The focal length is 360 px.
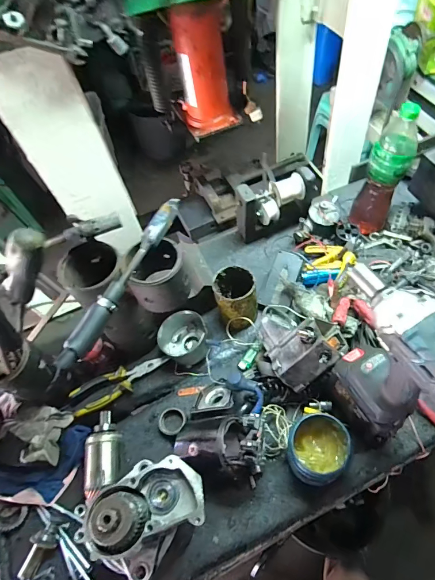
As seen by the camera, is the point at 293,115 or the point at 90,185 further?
the point at 293,115

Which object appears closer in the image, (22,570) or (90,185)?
(22,570)

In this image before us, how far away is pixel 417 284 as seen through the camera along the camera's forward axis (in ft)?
2.053

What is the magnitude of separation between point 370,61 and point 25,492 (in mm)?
1076

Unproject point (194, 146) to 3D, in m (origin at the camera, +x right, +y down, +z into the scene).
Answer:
(-0.147, -1.009, 2.610)

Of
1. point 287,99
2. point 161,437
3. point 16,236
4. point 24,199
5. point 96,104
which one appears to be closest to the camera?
point 16,236

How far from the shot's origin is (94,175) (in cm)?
73.2

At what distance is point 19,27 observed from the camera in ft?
1.730

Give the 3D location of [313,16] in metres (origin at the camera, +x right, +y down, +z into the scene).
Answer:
(0.263, -0.725, 0.967)

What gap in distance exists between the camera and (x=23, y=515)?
0.573 m

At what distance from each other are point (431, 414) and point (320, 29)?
104.7cm

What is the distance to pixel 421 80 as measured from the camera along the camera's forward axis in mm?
1251

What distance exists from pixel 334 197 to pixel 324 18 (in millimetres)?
506

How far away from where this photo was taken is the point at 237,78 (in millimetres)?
909

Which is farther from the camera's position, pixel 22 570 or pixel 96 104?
pixel 96 104

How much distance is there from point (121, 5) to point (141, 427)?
25.89 inches

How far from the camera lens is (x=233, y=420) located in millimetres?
532

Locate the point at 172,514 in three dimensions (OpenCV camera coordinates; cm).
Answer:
(-5.0, 26.0, 40.4)

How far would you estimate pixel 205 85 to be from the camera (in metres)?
0.822

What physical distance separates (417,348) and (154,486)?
0.340 meters

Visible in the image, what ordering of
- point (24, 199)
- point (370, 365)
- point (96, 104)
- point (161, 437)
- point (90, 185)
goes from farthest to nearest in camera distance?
point (96, 104)
point (24, 199)
point (90, 185)
point (161, 437)
point (370, 365)

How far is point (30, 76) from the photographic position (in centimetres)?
59.3

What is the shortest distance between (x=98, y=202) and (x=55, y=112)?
0.571ft
